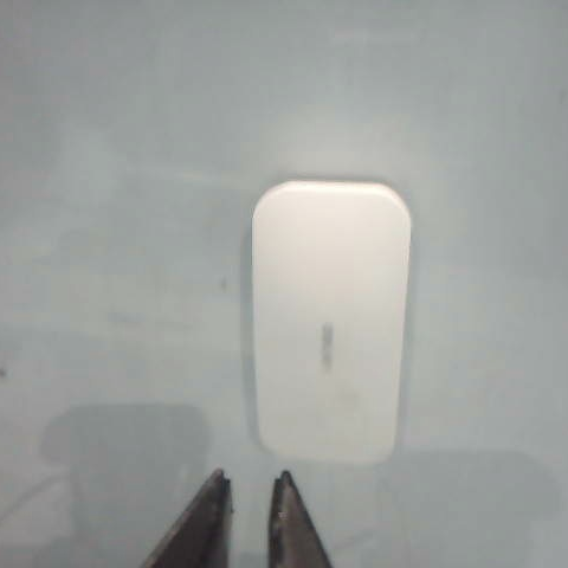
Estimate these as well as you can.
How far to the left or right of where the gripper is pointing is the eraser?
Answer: right by 0.019 m
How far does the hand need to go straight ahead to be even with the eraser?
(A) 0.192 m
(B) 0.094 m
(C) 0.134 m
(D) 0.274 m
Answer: C
